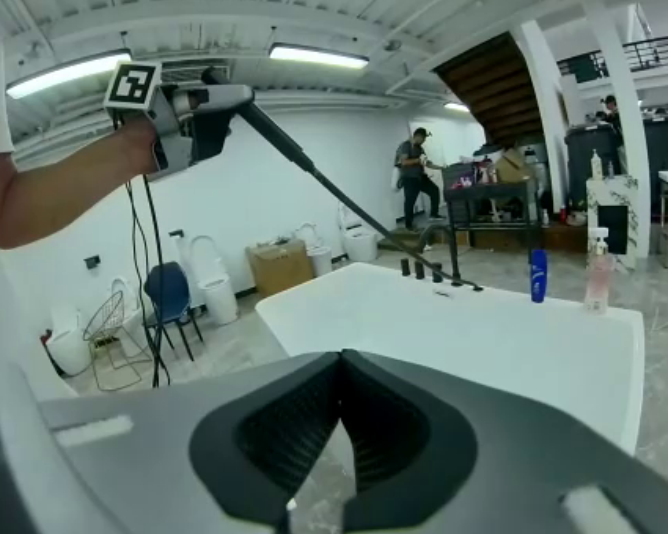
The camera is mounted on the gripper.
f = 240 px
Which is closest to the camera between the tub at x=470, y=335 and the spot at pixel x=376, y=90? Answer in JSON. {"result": "tub at x=470, y=335"}
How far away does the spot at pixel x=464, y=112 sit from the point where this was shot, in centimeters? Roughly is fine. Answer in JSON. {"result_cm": 516}
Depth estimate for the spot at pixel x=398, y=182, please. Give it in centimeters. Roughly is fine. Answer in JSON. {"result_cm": 385}
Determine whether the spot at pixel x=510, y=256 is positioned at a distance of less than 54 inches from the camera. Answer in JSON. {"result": false}
